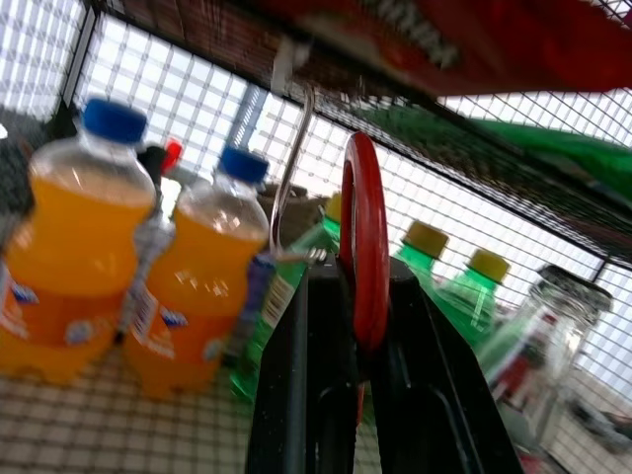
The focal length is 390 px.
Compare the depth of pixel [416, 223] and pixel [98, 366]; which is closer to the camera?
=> pixel [98, 366]
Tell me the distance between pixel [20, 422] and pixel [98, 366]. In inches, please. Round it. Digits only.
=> 2
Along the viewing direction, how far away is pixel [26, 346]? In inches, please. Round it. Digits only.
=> 8
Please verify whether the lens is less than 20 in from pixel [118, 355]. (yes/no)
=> yes
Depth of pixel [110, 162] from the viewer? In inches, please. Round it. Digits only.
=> 8
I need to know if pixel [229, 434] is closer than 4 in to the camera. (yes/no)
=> no
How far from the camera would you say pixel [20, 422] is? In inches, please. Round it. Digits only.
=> 7
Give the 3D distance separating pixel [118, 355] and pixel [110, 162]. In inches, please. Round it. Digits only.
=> 5
